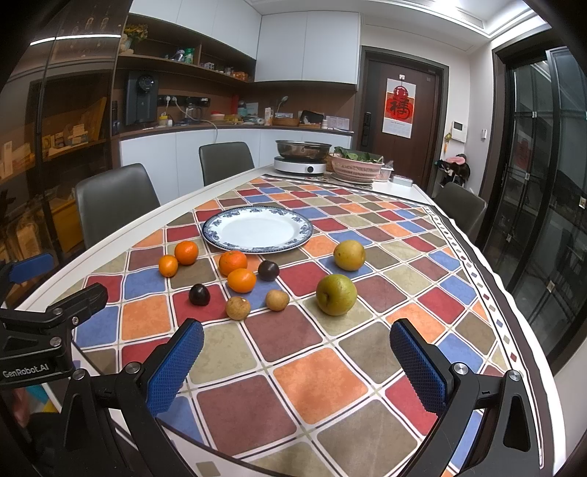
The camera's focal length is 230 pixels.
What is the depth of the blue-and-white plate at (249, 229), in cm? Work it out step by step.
Physical span: about 21.5 cm
Opposite edges: (202, 229), (312, 229)
Apparent span = 312 - 202 = 110 px
Distance = focal length * physical span / apparent span = 230 * 21.5 / 110 = 45.0 cm
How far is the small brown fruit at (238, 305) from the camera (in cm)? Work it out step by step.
Physical span: about 2.6 cm
Opposite edges: (238, 296), (238, 320)
Apparent span = 320 - 296 = 24 px
Distance = focal length * physical span / apparent span = 230 * 2.6 / 24 = 24.9 cm
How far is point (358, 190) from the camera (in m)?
0.82
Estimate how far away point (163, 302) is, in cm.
25.1
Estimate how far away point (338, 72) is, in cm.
155.3
